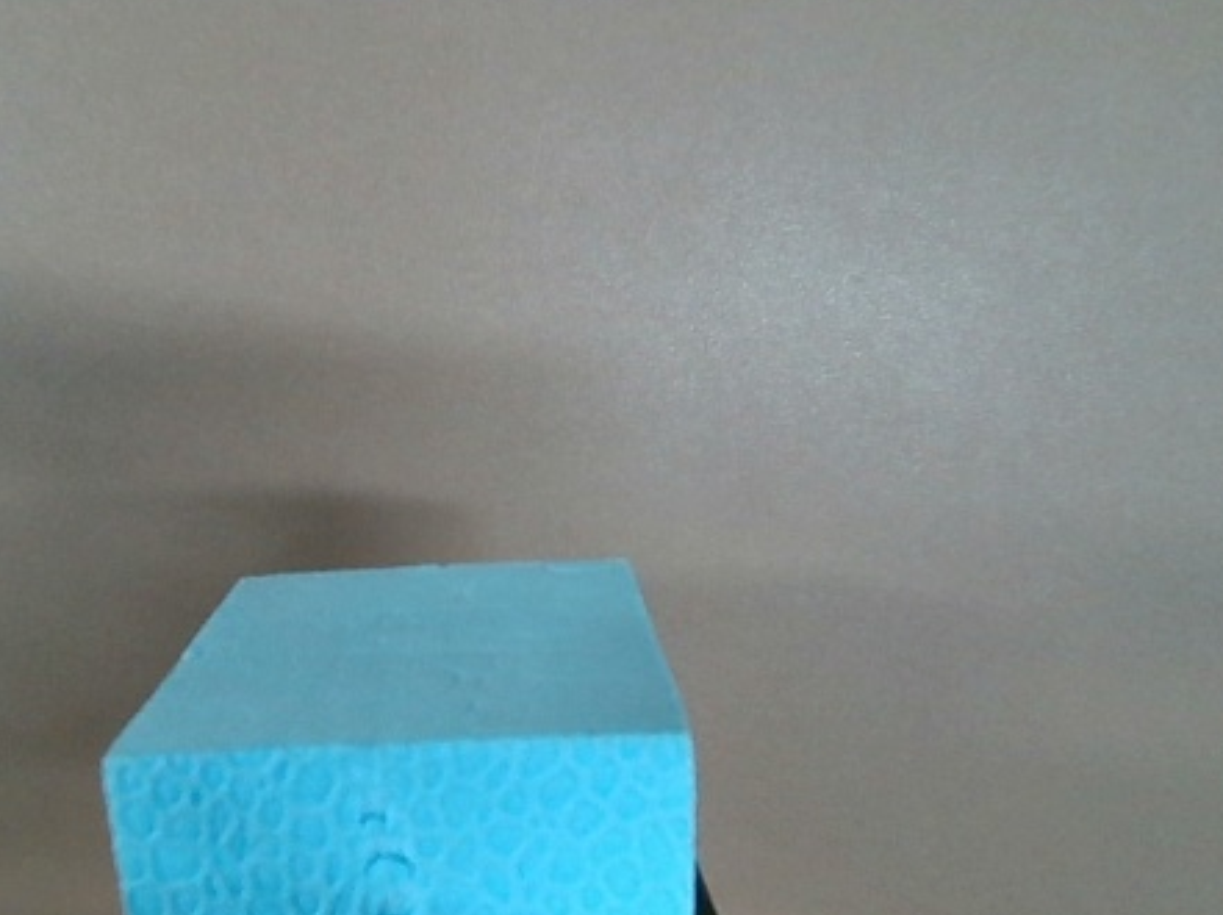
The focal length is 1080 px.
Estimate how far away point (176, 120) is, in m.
0.24
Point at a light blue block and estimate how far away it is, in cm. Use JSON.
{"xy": [403, 794], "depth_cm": 10.6}
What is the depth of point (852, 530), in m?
0.26
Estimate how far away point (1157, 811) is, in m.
0.27
